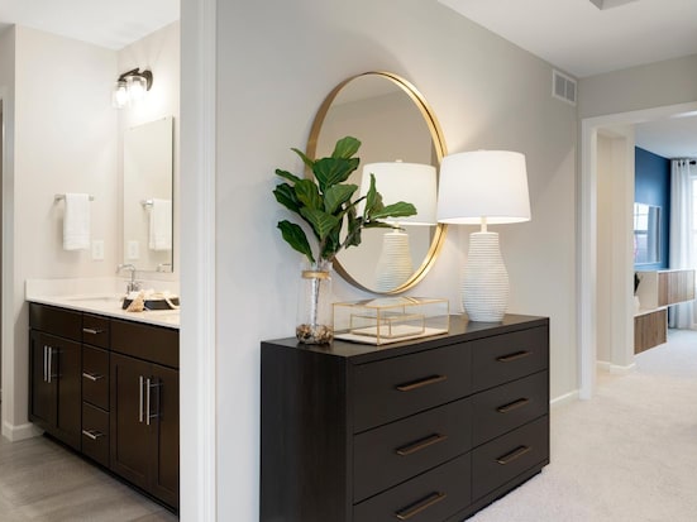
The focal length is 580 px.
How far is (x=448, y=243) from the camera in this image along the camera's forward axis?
325cm

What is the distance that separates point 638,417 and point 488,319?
1.87 meters

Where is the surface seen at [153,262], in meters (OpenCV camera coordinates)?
(-1.18, 0.01, 3.49)

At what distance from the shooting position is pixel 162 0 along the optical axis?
3.09m

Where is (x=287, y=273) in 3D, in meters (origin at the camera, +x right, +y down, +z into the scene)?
(-0.24, 0.05, 2.30)

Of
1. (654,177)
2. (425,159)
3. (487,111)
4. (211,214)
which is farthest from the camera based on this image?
(654,177)

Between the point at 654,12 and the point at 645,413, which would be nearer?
the point at 654,12

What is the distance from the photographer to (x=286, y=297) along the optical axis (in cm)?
229

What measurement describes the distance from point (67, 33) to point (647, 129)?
5801mm

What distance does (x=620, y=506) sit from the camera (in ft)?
8.43

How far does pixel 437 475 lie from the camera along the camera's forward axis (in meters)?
2.25

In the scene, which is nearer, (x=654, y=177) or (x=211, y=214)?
(x=211, y=214)

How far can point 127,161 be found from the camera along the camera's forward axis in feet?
12.1

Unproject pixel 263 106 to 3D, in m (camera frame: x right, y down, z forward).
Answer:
(-0.32, -0.59, 2.21)

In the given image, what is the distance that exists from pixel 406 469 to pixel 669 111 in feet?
10.9

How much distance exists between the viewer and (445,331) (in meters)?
2.42

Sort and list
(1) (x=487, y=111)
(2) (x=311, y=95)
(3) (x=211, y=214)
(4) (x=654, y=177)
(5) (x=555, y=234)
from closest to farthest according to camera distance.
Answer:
1. (3) (x=211, y=214)
2. (2) (x=311, y=95)
3. (1) (x=487, y=111)
4. (5) (x=555, y=234)
5. (4) (x=654, y=177)

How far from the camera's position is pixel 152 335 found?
95.1 inches

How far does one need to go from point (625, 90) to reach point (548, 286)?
1535mm

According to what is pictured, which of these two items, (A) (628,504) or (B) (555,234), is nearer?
(A) (628,504)

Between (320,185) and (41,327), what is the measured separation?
83.3 inches

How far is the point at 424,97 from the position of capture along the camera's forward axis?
3.02 meters

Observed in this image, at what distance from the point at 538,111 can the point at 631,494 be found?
2.49 metres
